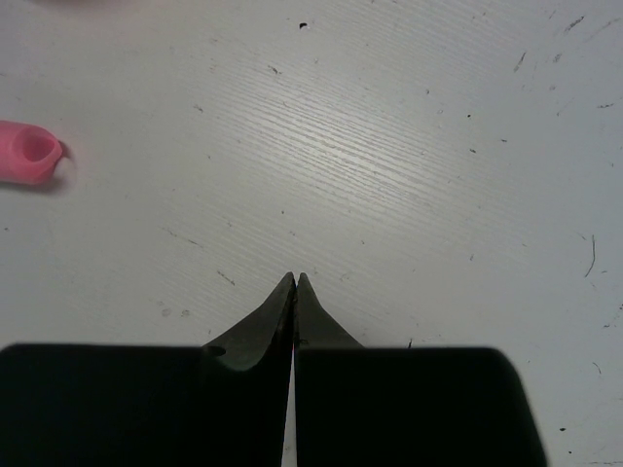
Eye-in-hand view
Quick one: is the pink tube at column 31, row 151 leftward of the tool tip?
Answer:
Yes
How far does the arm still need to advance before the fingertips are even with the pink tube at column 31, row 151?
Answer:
0.130 meters
